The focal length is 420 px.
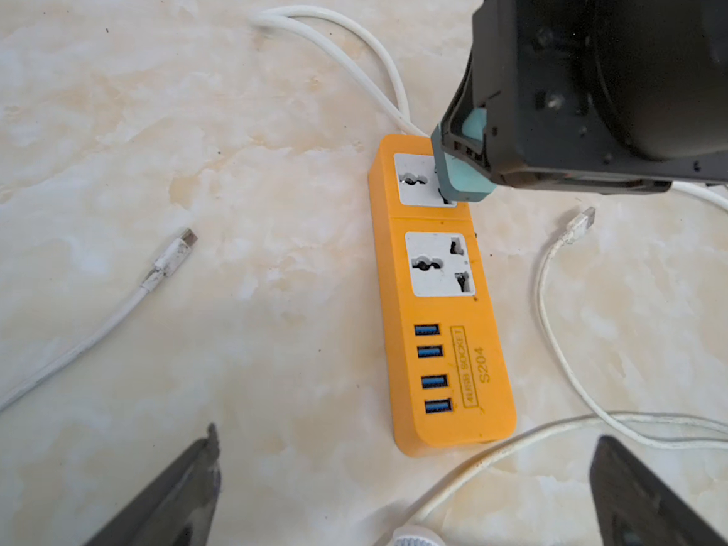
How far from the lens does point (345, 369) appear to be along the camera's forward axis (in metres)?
0.216

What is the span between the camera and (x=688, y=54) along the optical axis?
2.96 inches

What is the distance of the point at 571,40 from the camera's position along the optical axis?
100mm

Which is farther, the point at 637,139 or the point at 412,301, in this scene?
the point at 412,301

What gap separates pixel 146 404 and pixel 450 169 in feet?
0.545

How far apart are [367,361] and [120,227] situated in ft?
0.453

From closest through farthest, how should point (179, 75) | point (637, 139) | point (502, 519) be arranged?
point (637, 139), point (502, 519), point (179, 75)

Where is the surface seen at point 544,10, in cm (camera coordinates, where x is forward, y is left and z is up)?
(9.9, -4.7, 6.4)

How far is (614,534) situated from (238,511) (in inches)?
5.75

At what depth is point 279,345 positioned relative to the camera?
0.705 feet

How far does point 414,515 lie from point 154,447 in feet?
0.367

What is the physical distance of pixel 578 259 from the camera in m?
0.271

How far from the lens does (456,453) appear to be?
0.210m

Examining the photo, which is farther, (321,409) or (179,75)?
(179,75)

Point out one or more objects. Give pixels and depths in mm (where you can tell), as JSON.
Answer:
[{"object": "USB plug", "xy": [577, 223], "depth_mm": 275}, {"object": "teal USB charger", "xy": [464, 169]}]

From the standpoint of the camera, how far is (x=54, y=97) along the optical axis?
246 mm

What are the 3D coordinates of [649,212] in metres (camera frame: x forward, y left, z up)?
(0.302, -0.221, 0.044)

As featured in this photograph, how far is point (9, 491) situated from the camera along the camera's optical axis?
0.178 metres
